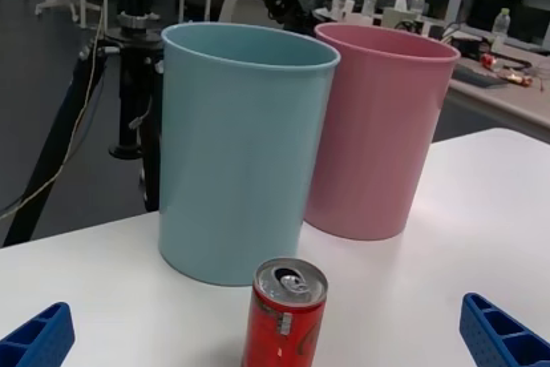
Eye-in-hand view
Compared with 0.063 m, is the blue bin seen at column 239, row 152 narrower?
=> no
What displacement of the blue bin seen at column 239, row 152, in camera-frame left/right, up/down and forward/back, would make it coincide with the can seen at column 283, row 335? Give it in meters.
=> 0.035 to the right, then 0.125 down, then 0.093 back
